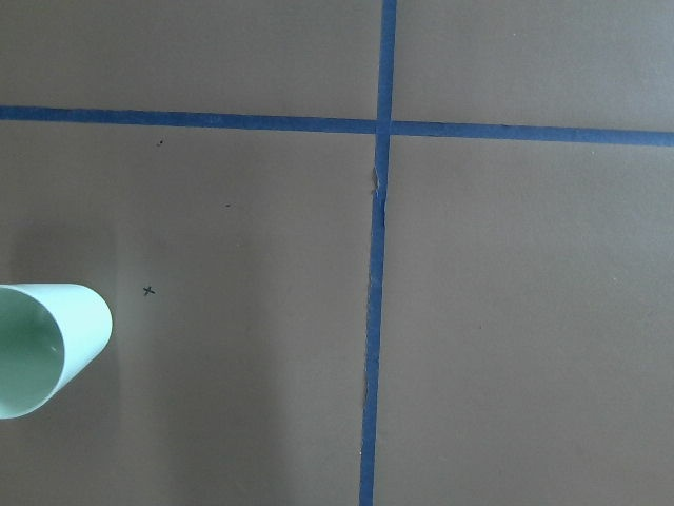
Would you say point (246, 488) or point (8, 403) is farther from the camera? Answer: Point (246, 488) sits farther back.
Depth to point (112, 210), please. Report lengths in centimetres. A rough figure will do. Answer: Roughly 35 cm.
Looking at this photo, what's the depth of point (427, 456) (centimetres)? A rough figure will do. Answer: Roughly 36 cm from the viewpoint.
